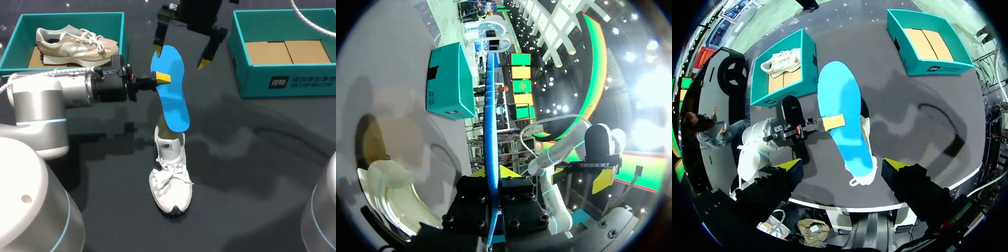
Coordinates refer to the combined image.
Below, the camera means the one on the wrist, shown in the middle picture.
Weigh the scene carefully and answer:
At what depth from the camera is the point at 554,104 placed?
539.7 cm

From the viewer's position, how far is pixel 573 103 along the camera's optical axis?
4128 millimetres

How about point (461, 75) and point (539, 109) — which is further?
point (539, 109)

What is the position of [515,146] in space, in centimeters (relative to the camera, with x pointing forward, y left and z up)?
(238.3, -33.6, -45.7)

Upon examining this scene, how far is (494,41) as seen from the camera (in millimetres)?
5071

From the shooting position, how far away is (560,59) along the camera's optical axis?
422.9cm

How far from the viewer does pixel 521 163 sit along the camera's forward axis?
2.422 meters

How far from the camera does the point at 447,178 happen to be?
0.429m

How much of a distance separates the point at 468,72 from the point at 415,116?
496 mm

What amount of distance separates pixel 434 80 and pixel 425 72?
0.191 ft

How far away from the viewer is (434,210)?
0.243 metres

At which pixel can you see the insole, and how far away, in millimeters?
(489, 121), 64 millimeters

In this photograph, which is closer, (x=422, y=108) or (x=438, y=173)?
(x=422, y=108)

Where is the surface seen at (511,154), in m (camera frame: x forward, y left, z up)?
(2.415, -0.250, -0.642)

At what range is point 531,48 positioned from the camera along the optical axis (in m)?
5.968

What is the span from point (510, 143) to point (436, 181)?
2207 millimetres

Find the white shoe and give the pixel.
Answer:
(389,186)

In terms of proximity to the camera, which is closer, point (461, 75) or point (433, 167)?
point (433, 167)

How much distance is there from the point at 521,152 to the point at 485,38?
582.2 cm
